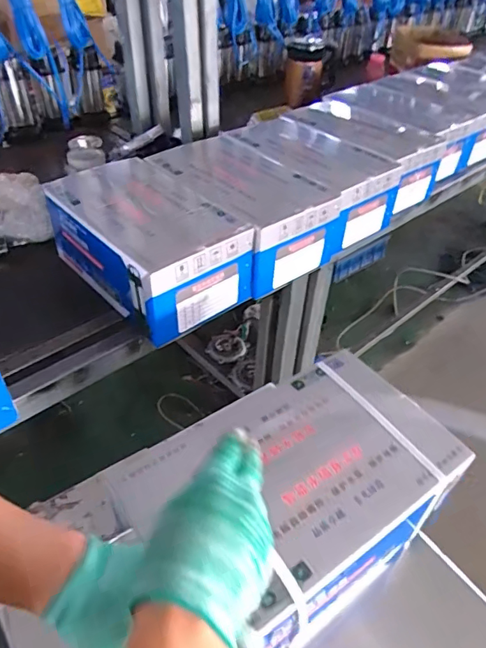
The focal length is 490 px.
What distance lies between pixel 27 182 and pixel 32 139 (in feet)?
1.496

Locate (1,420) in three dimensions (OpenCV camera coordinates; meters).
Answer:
(-0.358, 0.143, 0.721)

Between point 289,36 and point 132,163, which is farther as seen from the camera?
point 289,36

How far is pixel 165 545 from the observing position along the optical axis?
1.055ft

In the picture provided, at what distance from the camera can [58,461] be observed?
1716mm

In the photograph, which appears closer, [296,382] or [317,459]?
[317,459]

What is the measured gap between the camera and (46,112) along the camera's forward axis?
4.952 feet

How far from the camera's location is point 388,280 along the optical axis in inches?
85.70

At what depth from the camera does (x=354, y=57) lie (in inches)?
82.32

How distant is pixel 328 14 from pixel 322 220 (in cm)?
129.3

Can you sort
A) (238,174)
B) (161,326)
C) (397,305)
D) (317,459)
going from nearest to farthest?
(317,459) < (161,326) < (238,174) < (397,305)

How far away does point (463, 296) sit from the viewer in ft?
7.261

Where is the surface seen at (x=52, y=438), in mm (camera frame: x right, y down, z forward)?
(-672, 404, 1718)

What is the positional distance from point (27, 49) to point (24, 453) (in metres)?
1.237

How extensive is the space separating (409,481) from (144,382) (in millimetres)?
1336

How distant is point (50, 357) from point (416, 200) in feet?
3.154

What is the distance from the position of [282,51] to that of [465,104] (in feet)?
3.207

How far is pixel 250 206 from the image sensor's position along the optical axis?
3.228 feet

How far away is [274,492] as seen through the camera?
1.812 ft

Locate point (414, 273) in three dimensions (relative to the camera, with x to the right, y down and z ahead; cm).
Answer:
(77.8, -22.7, 220.3)

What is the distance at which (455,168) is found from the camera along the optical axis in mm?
1413

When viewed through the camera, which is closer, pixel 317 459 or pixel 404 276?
pixel 317 459

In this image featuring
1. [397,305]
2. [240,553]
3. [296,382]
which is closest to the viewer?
[240,553]
